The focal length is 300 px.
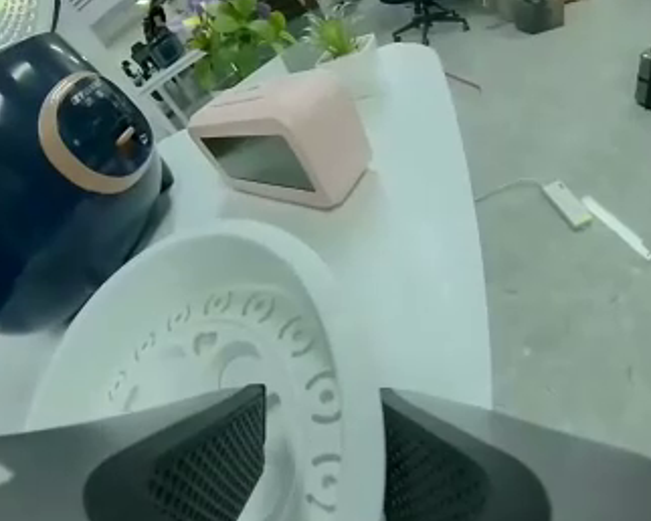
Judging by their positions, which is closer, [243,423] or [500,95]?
[243,423]

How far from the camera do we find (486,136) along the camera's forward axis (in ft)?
4.09

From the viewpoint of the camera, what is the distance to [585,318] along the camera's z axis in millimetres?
691

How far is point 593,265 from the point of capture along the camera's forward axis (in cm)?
74.9

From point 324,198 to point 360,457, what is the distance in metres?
0.14

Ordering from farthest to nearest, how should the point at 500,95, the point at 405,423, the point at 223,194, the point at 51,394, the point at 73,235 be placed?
the point at 500,95 > the point at 223,194 > the point at 73,235 > the point at 51,394 > the point at 405,423

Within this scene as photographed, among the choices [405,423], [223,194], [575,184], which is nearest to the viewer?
[405,423]

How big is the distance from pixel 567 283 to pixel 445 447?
0.97 metres

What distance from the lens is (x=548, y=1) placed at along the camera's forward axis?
54.94 inches

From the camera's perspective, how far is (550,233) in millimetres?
868

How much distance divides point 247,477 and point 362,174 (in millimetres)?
184

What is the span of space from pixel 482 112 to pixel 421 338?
5.407 ft

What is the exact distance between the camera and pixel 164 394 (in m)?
0.15

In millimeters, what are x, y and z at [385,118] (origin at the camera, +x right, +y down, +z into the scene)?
(51, -120, 239)

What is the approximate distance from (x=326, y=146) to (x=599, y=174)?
4.173 ft

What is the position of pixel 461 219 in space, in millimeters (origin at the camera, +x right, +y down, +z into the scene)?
(74, -22, 156)

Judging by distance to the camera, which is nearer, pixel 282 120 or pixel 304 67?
pixel 282 120

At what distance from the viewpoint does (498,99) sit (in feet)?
4.46

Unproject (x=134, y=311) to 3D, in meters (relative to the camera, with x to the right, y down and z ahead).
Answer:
(-0.111, 0.031, 0.161)

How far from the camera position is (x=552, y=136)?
1081 mm

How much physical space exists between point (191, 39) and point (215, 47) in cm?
2.4

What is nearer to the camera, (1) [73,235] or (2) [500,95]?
(1) [73,235]

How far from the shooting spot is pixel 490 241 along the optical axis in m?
0.96
